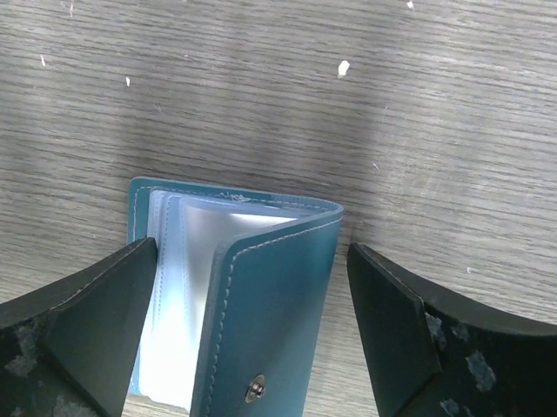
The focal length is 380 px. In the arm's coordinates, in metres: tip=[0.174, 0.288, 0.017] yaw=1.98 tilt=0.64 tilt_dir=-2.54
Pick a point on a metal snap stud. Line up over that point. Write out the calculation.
Metal snap stud: at (255, 391)
Going straight down, the gripper lands at: (248, 252)
Gap right in the image ≈ 0.009 m
Gap up in the image ≈ -0.025 m
Image right, in the arm's axes = (cos(yaw), sin(yaw)) = (cos(1.98), sin(1.98)) = (-0.398, 0.917)
Image up, in the arm's axes = (-sin(yaw), cos(yaw)) = (-0.917, -0.398)
Move = gap right · image right + gap up · image up = 0.009 · (-0.398, 0.917) + (-0.025) · (-0.917, -0.398) = (0.019, 0.018) m
Target = tip + move = (0.174, 0.288) + (0.019, 0.018) = (0.193, 0.306) m
Distance to move = √(0.019² + 0.018²) = 0.026 m
Lined up before moving (within 0.02 m)? 0.026 ≥ 0.02, so no
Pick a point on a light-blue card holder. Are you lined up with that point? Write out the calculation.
Light-blue card holder: at (244, 239)
Going straight down, the gripper lands at: (248, 252)
Gap right in the image ≈ 0.008 m
Gap up in the image ≈ 0.026 m
Image right, in the arm's axes = (cos(yaw), sin(yaw)) = (cos(1.98), sin(1.98)) = (-0.398, 0.917)
Image up, in the arm's axes = (-sin(yaw), cos(yaw)) = (-0.917, -0.398)
Move = gap right · image right + gap up · image up = 0.008 · (-0.398, 0.917) + 0.026 · (-0.917, -0.398) = (-0.027, -0.003) m
Target = tip + move = (0.174, 0.288) + (-0.027, -0.003) = (0.147, 0.285) m
Distance to move = √((-0.027)² + (-0.003)²) = 0.027 m
Lined up (within 0.02 m)? 0.027 ≥ 0.02, so no
